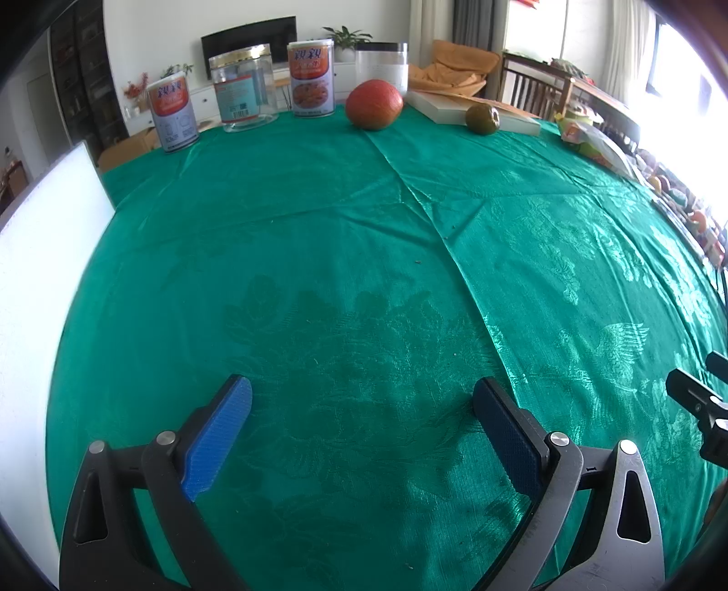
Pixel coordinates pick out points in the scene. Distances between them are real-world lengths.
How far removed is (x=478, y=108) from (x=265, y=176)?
0.29 m

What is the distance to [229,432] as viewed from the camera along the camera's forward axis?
0.09 m

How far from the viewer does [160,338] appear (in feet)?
0.42

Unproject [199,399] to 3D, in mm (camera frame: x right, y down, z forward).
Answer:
(-75, 46, 109)

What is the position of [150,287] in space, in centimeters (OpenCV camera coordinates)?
(-14.1, -0.8, 15.0)

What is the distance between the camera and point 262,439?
0.10 meters

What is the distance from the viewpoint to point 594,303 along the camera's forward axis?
0.14 metres

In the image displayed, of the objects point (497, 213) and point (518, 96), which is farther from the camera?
point (518, 96)

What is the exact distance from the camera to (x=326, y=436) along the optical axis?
0.10 meters

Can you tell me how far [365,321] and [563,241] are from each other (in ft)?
0.58

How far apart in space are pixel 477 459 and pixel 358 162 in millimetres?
244

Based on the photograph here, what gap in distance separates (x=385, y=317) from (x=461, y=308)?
41 mm

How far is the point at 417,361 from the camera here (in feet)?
0.40

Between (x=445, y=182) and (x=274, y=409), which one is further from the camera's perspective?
(x=445, y=182)

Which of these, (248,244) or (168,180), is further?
(168,180)

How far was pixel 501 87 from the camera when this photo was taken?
155.9cm

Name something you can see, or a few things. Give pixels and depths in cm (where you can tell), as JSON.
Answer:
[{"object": "white panel", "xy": [41, 281]}, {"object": "red apple", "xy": [373, 105], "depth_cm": 25.5}, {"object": "clear jar", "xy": [244, 86]}, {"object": "brownish-green round fruit", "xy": [482, 118], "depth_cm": 28.9}, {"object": "green tablecloth", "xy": [318, 254], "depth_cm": 16.3}, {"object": "clear canister", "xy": [381, 65]}]

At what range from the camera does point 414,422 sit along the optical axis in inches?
4.18
